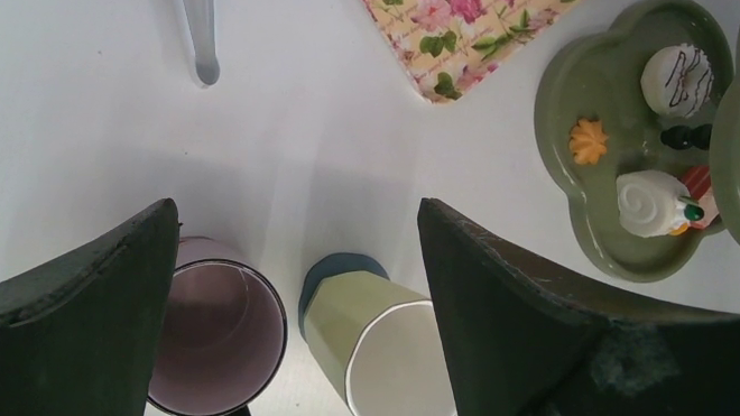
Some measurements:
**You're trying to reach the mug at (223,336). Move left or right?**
Left

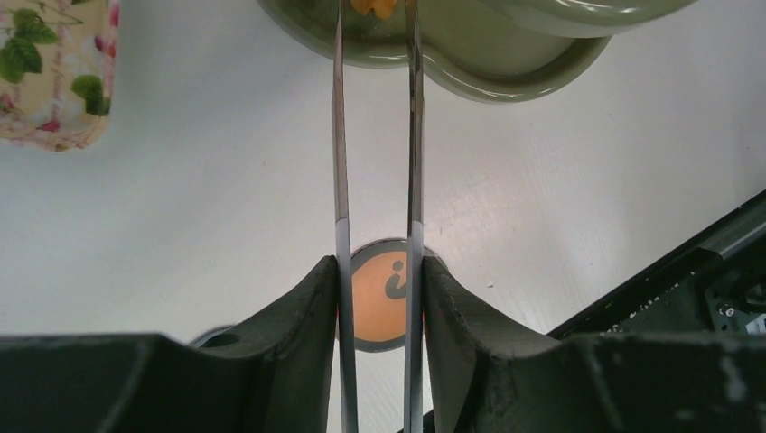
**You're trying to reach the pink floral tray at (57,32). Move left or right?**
Left

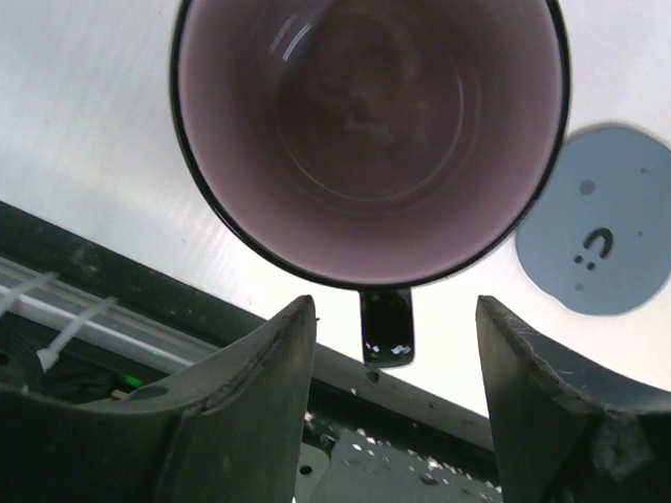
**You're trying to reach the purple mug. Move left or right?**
Left

